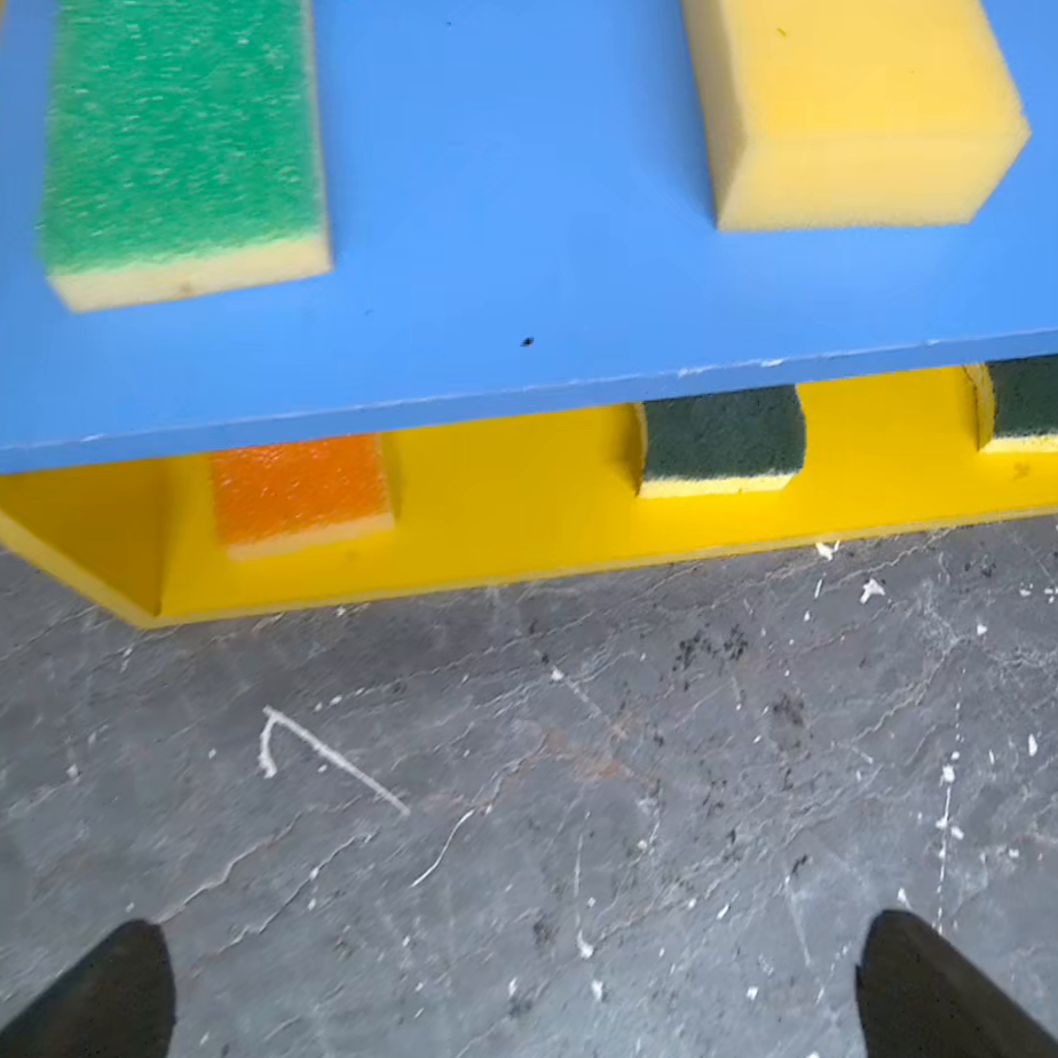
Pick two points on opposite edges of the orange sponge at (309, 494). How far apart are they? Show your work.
True span ~ 7.0 cm
Edge pixels: (212, 508), (388, 484)
Span in pixels = sqrt((388 - 212)**2 + (508 - 484)**2) = 178 px
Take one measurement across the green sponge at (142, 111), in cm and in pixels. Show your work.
True span ~ 7.0 cm
Edge pixels: (47, 119), (316, 97)
Span in pixels = sqrt((316 - 47)**2 + (119 - 97)**2) = 270 px
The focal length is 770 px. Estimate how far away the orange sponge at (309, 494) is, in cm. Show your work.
Depth = focal length * true span / span in pixels = 770 * 7.0 / 178 = 30.3 cm
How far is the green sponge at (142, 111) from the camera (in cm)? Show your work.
Depth = focal length * true span / span in pixels = 770 * 7.0 / 270 = 20.0 cm
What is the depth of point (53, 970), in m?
0.276
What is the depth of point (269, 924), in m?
0.281
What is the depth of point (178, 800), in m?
0.296
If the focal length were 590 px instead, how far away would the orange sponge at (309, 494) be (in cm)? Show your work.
Depth = focal length * true span / span in pixels = 590 * 7.0 / 178 = 23.2 cm
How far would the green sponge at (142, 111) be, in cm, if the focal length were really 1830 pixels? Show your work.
Depth = focal length * true span / span in pixels = 1830 * 7.0 / 270 = 47.4 cm
